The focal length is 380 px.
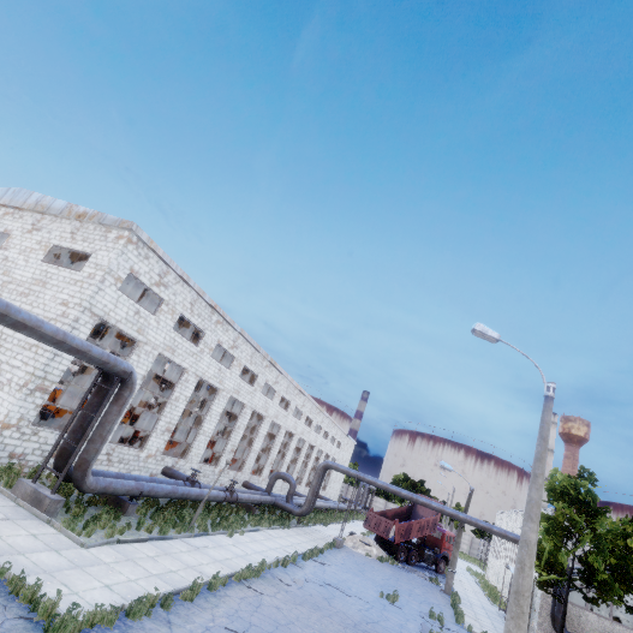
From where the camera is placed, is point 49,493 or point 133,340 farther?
point 133,340

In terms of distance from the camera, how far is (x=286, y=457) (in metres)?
42.8

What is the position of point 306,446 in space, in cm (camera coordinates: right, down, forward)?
(-119, 1615, 4821)

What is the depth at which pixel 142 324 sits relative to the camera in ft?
66.0

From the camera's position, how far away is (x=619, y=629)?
79.1 ft

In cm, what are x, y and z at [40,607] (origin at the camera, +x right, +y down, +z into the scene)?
(-538, 566, 768)

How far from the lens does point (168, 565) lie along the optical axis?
42.3 feet

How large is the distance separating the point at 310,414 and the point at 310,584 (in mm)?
29775

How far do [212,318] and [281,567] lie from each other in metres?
14.5

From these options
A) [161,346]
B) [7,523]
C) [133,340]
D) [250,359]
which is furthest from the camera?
[250,359]

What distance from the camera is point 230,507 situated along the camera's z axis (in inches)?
1008

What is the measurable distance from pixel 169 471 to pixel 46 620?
56.3 feet

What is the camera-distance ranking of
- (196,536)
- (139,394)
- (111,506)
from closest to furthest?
(111,506)
(196,536)
(139,394)

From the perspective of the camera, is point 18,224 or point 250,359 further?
point 250,359

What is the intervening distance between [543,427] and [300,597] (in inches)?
440

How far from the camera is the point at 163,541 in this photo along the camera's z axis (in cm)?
1496

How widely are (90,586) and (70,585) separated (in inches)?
19.7

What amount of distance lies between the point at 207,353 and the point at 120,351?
20082 mm

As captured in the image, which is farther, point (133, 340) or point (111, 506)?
point (133, 340)

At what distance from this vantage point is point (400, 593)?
871 inches

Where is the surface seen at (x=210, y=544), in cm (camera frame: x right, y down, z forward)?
(-457, 986, 1689)

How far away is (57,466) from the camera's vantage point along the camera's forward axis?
13.9 metres

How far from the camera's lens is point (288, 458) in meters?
43.5
